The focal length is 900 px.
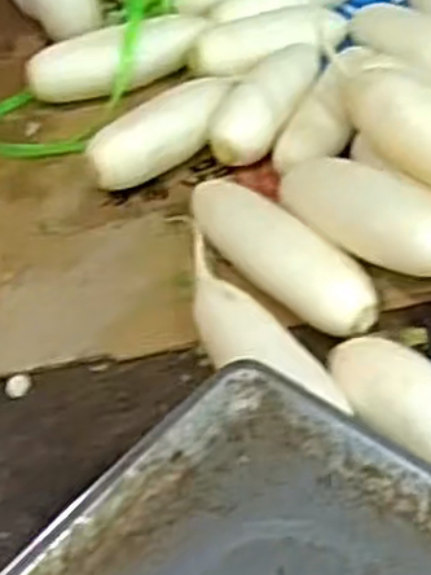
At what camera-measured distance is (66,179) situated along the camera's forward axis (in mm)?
796

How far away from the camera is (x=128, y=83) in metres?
0.856

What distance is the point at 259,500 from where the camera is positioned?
1.587ft

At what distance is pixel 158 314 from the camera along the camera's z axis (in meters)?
0.691

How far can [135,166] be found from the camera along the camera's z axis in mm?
768

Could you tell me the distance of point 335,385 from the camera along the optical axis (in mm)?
587

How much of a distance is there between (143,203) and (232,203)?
4.17 inches

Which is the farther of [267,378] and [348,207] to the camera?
[348,207]

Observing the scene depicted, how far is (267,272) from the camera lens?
680 mm

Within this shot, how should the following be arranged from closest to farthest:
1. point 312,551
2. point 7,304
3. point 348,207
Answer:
1. point 312,551
2. point 348,207
3. point 7,304

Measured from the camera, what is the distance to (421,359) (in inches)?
22.74

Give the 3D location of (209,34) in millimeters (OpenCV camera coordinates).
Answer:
(-6, -245, 861)

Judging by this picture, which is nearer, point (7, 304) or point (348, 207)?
point (348, 207)

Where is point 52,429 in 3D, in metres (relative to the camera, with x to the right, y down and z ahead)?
(-0.111, 0.097, 0.628)

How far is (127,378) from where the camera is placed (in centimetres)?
65.3

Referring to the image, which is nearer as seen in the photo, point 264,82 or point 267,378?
point 267,378

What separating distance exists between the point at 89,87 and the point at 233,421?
0.459 metres

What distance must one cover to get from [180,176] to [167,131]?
0.047 metres

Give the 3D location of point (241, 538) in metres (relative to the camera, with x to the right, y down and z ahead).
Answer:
(0.014, 0.130, 0.471)

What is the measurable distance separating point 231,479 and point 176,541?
1.75 inches

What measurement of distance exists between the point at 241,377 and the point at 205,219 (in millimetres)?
217

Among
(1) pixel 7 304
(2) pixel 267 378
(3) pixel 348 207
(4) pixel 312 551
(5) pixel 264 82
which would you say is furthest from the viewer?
(5) pixel 264 82

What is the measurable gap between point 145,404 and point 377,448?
202mm
